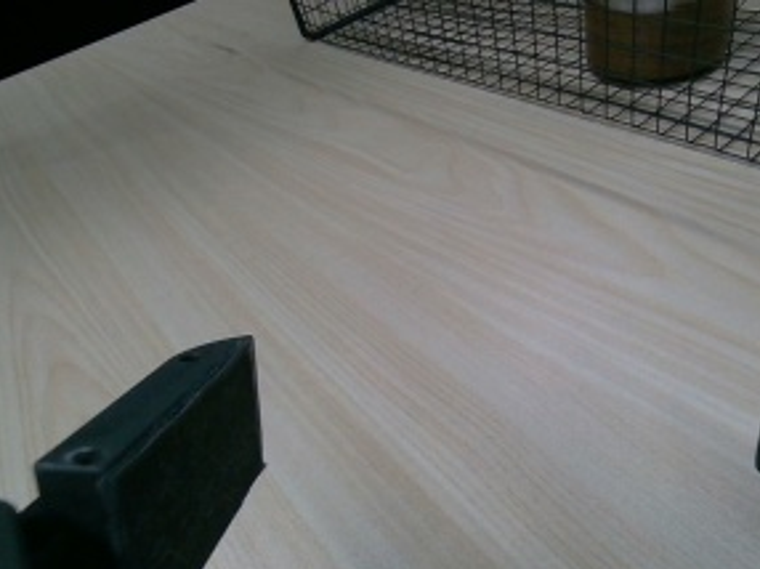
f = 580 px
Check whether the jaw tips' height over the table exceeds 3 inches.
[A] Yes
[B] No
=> B
